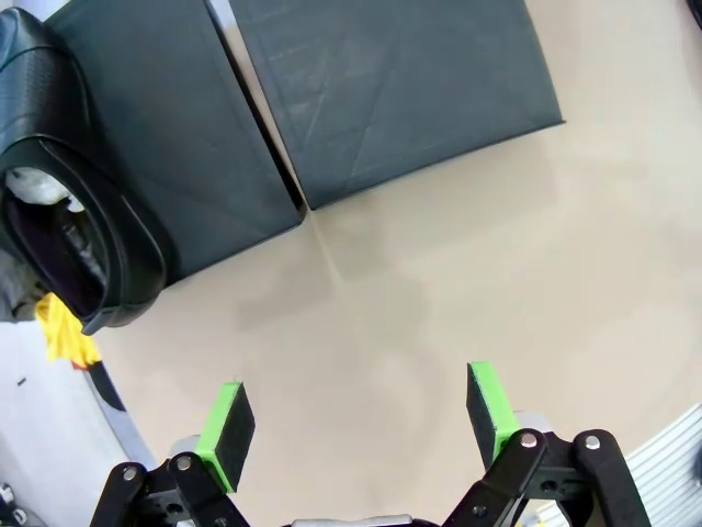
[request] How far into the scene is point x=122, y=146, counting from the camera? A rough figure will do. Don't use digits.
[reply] twenty-four centimetres
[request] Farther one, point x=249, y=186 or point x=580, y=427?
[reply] point x=580, y=427
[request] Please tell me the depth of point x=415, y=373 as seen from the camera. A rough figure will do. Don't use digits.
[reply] thirty-five centimetres
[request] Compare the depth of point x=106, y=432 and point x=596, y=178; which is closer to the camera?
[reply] point x=596, y=178
